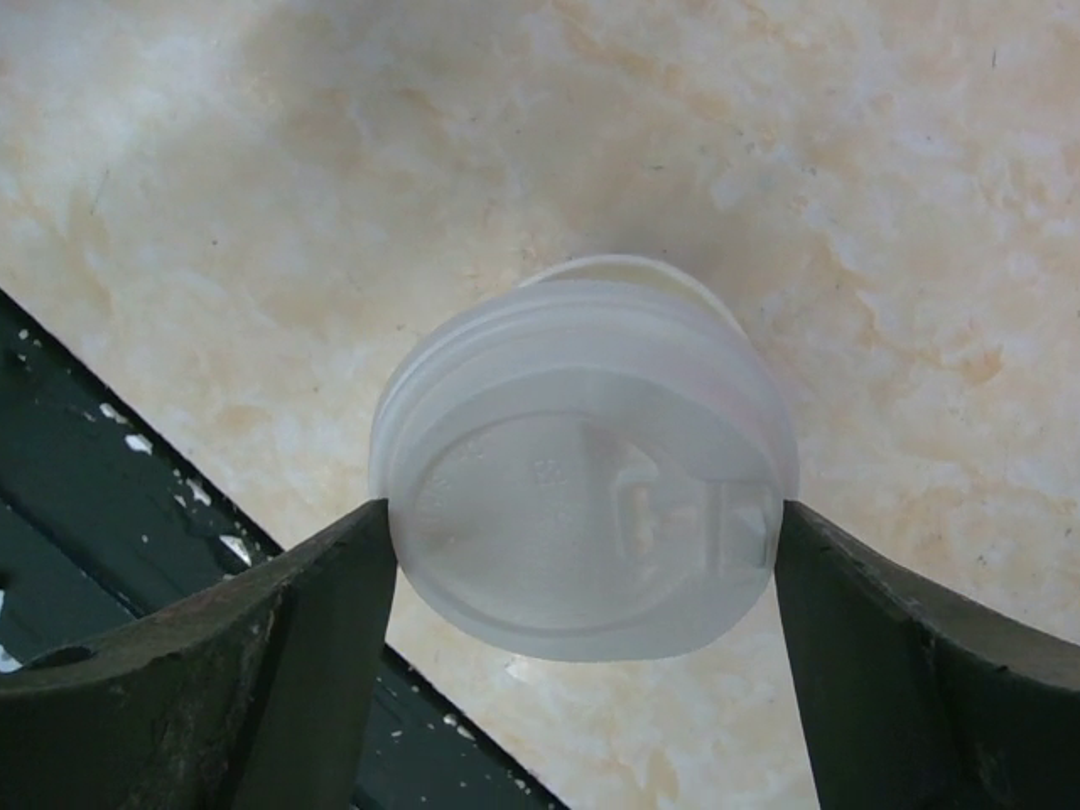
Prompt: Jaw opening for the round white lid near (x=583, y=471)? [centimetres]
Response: roughly 7.7 cm

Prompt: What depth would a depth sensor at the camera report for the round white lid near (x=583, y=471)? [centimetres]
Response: roughly 13.0 cm

